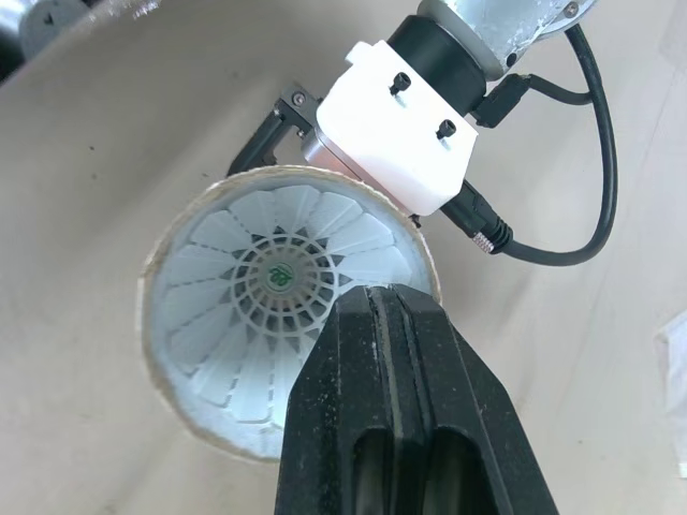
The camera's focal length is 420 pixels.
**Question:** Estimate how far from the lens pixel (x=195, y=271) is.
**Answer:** Pixel (x=195, y=271) has a depth from the camera of 10.6 cm.

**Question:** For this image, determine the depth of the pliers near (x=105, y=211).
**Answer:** I don't see any pliers in this image.

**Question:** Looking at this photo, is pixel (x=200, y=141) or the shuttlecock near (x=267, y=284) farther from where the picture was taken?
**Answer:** As for pixel (x=200, y=141) and the shuttlecock near (x=267, y=284), the farther away is pixel (x=200, y=141).

